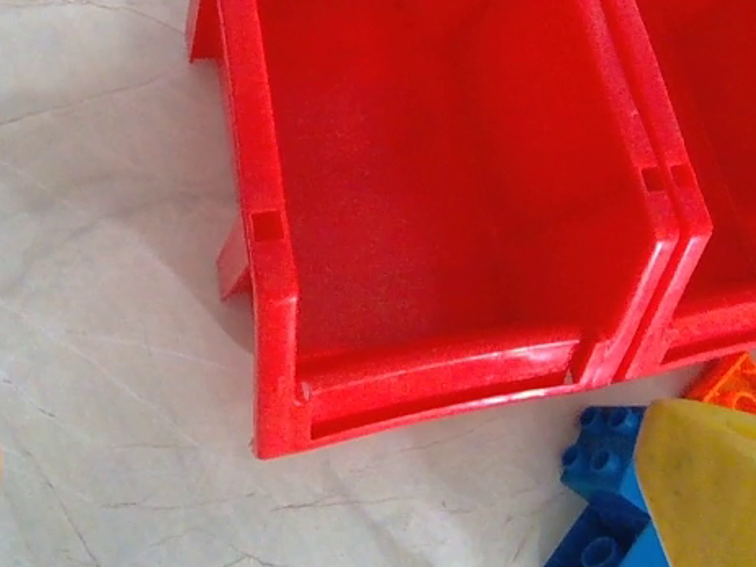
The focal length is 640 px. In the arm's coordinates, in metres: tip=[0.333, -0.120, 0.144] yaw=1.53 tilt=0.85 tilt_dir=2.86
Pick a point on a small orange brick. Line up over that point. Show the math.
Small orange brick: pixel (733, 381)
Going straight down, the gripper lands at: (211, 438)
Offset right in the image ≈ 0.199 m
Offset up in the image ≈ 0.017 m
Image right, in the arm's axes = (cos(yaw), sin(yaw)) = (cos(1.53), sin(1.53)) = (0.041, 0.999)
Image up, in the arm's axes = (-sin(yaw), cos(yaw)) = (-0.999, 0.041)
Move = offset right × image right + offset up × image up = 0.199 × (0.041, 0.999) + 0.017 × (-0.999, 0.041) = (-0.009, 0.199) m
Goal = tip + move = (0.333, -0.120) + (-0.009, 0.199) = (0.324, 0.079) m
Distance to move = √((-0.009)² + 0.199²) = 0.199 m
Lined up to begin with (within 0.02 m)? 0.199 ≥ 0.02, so no
